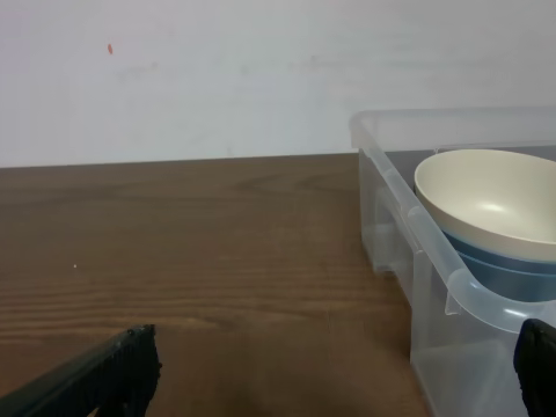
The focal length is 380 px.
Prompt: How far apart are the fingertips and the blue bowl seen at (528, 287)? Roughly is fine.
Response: roughly 22cm

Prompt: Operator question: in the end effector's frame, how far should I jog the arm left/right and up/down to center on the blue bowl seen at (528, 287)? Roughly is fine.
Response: right by 14cm, down by 10cm

